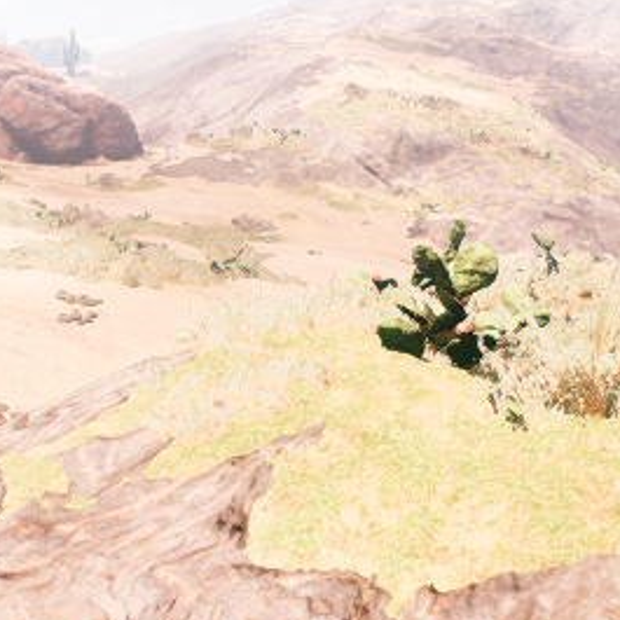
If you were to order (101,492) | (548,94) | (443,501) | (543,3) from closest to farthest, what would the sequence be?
(443,501), (101,492), (548,94), (543,3)

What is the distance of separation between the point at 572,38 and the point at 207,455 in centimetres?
6975

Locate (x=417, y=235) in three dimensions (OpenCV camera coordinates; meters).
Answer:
(4.17, -2.92, 29.34)

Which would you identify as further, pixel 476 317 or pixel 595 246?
pixel 595 246

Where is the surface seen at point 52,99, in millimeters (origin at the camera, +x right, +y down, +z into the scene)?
(-10832, -8848, 31208)

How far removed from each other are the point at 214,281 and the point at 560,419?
1445cm

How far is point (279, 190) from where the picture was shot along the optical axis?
100.0 ft

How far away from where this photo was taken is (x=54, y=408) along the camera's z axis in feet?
9.94

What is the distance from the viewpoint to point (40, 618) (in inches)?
71.6

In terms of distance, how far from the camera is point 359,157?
33259 millimetres

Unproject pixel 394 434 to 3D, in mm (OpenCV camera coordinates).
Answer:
(222, 329, 1992)

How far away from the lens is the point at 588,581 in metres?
1.49

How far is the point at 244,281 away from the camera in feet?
55.4

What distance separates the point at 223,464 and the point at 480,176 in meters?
34.3

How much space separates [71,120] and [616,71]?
1829 inches

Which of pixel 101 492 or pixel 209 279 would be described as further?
pixel 209 279

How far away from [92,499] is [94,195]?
24540 mm

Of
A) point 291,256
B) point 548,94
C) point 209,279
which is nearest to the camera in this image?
point 209,279

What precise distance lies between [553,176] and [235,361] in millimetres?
36761

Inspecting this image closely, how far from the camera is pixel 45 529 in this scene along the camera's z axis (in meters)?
2.14

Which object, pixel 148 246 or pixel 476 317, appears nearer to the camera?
pixel 476 317

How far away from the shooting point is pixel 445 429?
198cm

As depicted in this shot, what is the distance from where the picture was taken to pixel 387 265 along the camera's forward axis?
23376 mm
